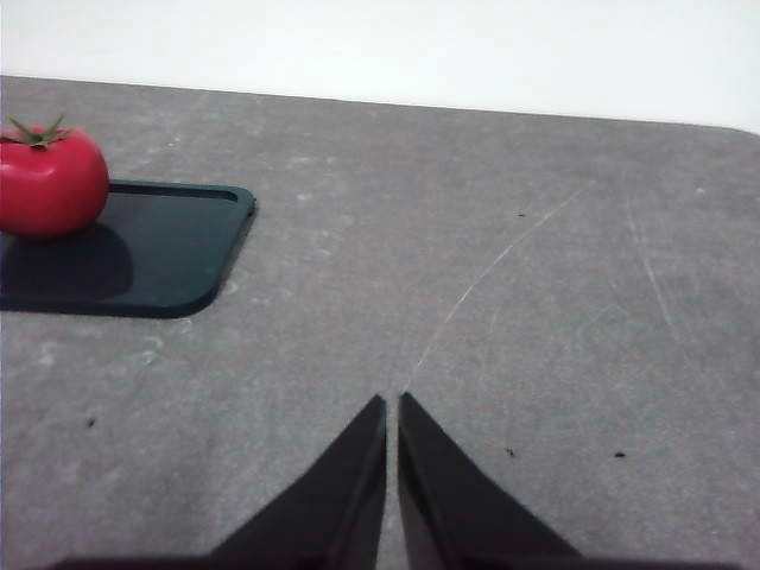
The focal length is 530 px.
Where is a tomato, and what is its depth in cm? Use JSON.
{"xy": [50, 181], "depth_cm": 33.4}
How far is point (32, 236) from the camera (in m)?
0.347
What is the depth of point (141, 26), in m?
0.639
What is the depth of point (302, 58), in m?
0.657
